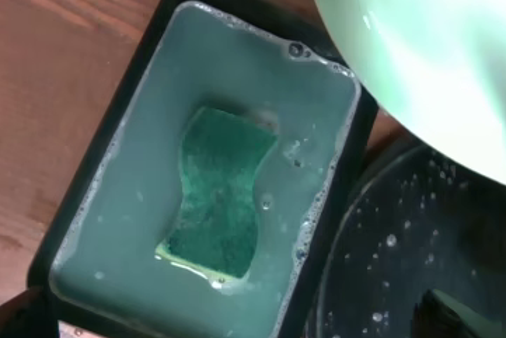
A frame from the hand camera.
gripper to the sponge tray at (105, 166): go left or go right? Left.
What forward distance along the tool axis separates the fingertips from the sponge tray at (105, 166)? 23.7 centimeters.
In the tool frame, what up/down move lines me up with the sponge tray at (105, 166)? 9.1 centimeters down.
